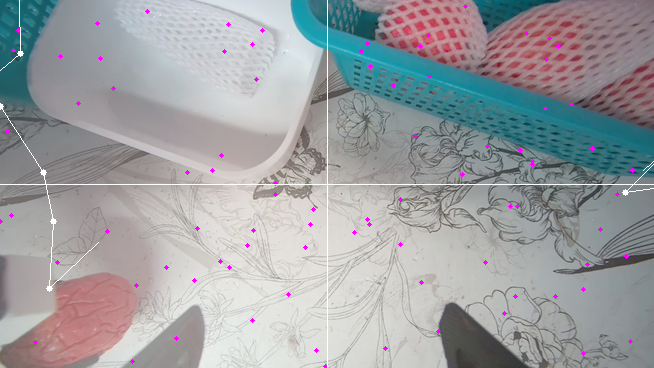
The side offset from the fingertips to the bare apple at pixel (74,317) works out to 18 cm left.
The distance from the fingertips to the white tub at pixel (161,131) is 26 cm.
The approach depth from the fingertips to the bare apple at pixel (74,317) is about 5 cm.
